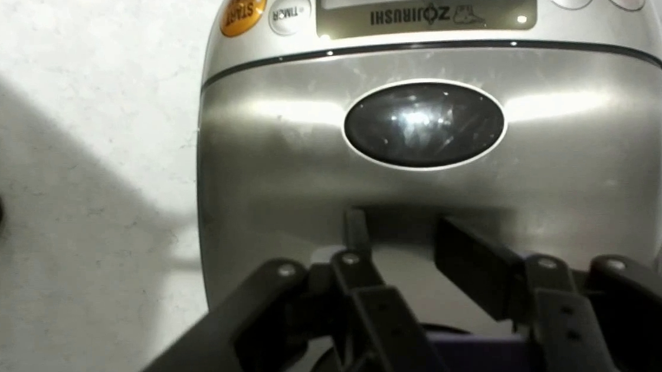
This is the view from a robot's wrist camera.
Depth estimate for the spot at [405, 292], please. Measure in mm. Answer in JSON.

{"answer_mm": 179}

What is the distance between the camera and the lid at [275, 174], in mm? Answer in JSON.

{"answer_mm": 174}

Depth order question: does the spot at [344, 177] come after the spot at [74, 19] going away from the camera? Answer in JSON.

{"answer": false}

